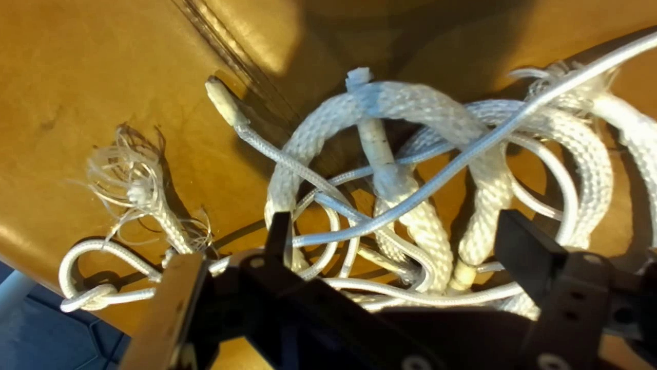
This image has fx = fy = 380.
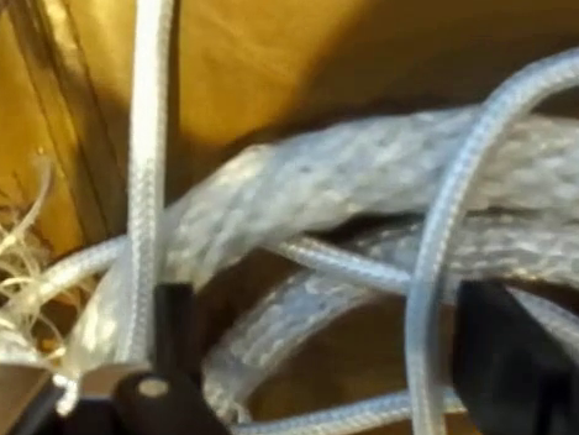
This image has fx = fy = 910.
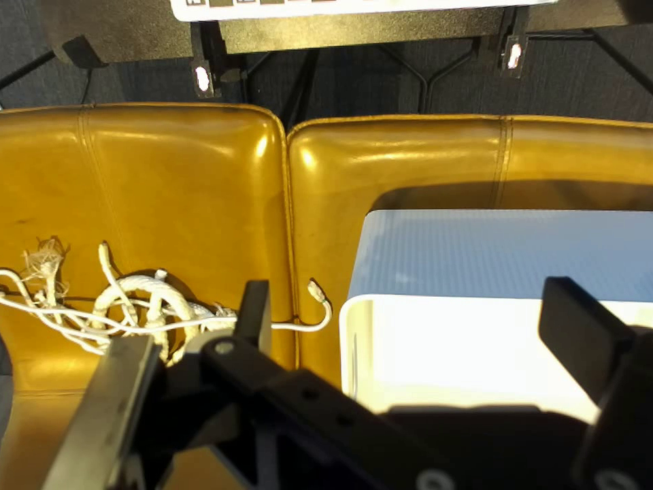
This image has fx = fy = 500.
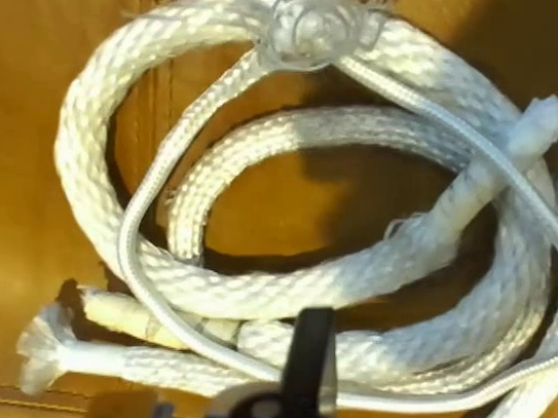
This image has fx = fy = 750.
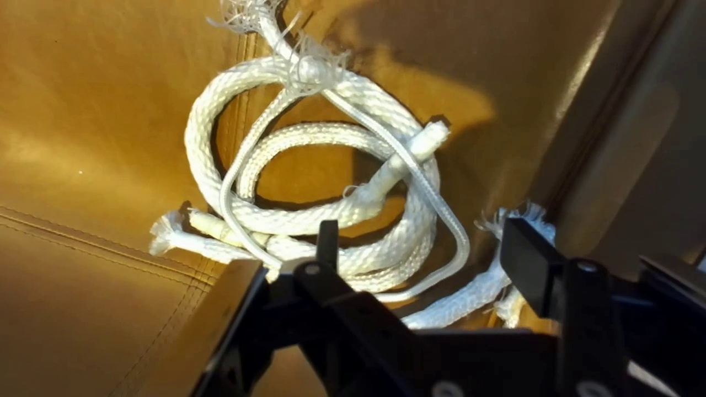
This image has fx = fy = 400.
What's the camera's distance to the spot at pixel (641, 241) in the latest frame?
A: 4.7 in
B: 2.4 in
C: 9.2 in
C
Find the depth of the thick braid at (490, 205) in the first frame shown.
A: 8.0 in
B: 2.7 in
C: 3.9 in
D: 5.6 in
A
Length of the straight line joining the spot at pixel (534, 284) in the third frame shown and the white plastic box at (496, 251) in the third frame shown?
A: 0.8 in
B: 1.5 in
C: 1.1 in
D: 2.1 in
D
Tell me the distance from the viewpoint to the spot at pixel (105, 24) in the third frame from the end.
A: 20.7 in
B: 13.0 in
A
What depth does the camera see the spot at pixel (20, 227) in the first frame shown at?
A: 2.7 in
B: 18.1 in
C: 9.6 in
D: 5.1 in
C
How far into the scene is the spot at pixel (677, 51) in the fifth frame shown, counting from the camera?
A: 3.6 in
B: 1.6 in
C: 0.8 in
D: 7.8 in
D
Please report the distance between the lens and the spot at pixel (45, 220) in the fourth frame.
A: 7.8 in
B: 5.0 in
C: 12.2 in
C
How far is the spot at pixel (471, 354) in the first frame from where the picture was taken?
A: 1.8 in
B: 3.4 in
B
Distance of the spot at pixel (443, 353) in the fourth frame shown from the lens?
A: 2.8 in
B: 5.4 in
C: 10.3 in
C
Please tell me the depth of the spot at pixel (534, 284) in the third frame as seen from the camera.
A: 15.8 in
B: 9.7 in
A
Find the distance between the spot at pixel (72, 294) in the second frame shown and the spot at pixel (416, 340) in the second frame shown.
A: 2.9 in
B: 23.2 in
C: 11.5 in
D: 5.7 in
A
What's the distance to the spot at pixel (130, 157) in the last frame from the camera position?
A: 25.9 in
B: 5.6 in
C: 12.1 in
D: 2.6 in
C
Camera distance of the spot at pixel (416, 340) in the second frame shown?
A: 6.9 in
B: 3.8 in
A
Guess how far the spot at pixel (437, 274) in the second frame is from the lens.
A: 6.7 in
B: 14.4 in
A
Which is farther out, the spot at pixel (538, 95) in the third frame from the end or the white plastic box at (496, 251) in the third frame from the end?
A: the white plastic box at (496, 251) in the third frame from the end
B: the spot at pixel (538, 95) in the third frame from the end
B
